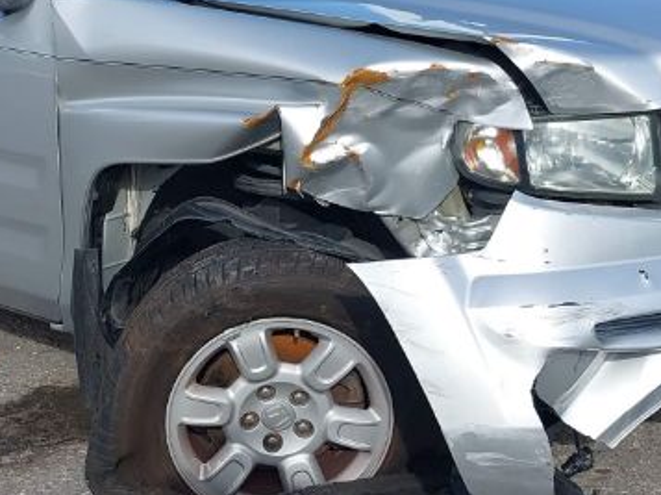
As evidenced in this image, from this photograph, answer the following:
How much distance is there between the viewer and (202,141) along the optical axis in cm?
332

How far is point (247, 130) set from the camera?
3244mm

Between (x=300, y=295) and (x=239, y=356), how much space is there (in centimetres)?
23

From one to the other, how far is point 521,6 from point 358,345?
87 centimetres

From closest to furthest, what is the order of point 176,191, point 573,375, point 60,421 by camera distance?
point 573,375 < point 176,191 < point 60,421

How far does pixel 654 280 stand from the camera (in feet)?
9.97

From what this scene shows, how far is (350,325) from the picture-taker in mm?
3248

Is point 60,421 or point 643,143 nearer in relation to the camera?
point 643,143

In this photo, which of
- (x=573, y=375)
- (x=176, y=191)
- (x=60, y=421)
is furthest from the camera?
(x=60, y=421)

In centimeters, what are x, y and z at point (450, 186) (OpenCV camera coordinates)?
(25, -13, 308)

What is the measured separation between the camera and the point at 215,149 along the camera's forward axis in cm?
331

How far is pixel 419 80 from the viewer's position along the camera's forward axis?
303cm

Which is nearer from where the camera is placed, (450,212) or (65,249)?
(450,212)

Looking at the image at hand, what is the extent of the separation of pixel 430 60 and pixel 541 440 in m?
0.82

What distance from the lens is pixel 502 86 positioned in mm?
3011

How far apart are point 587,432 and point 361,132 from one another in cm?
77

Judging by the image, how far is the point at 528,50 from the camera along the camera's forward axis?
3.05 meters

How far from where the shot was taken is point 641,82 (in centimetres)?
306

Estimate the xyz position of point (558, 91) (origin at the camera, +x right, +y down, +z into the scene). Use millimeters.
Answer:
(473, -326, 3049)

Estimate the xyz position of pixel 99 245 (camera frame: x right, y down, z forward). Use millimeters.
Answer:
(-599, -4, 3710)

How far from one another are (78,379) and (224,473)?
0.82m

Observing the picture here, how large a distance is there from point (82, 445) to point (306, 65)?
1464 mm
